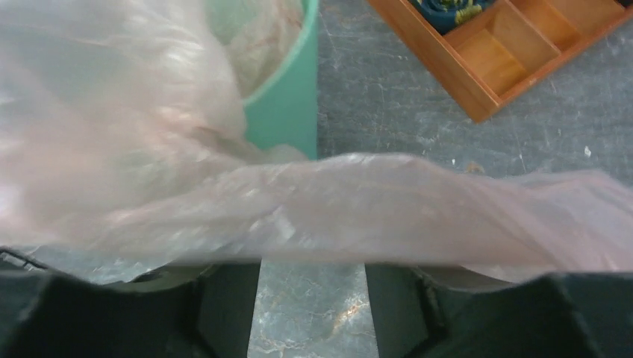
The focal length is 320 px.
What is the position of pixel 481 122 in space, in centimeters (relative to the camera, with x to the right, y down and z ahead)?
(18.5, -6.4, 35.7)

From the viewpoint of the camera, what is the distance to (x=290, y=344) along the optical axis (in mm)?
315

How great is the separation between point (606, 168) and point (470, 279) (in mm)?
384

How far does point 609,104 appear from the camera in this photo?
0.355m

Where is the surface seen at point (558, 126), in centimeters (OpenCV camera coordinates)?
(26.9, -5.9, 35.2)

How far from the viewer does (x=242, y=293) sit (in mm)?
103

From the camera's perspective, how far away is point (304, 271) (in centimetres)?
33.0

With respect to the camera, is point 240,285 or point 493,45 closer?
point 240,285

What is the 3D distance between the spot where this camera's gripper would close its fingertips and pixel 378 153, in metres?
0.222

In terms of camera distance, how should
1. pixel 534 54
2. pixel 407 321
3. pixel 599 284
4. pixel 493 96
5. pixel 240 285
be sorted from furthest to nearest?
pixel 534 54
pixel 493 96
pixel 240 285
pixel 407 321
pixel 599 284

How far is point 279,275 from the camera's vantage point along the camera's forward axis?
330 mm

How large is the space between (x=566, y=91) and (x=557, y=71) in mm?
25

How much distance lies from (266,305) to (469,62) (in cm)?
34.9

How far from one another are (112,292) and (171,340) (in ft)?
0.068

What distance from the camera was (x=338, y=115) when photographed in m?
0.367

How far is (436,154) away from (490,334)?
32.9 centimetres

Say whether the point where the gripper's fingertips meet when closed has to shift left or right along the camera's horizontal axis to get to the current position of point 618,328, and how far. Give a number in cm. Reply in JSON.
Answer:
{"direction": "right", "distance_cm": 3.0}

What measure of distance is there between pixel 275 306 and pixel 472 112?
0.293m

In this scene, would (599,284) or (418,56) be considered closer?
(599,284)

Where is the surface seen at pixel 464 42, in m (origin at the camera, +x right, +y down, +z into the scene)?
(0.173, -0.160, 0.370)

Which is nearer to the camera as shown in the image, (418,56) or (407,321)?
(407,321)

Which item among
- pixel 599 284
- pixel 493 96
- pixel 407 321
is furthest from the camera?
pixel 493 96

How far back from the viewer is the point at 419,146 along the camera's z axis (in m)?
0.355

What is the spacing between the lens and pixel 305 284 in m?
0.327

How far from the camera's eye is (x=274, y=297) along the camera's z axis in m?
0.325

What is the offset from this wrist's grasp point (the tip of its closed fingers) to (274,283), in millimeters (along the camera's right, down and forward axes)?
(-40, 89, 179)

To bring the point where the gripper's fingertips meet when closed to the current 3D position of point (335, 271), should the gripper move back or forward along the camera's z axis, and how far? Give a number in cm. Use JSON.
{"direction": "forward", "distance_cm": 17.9}
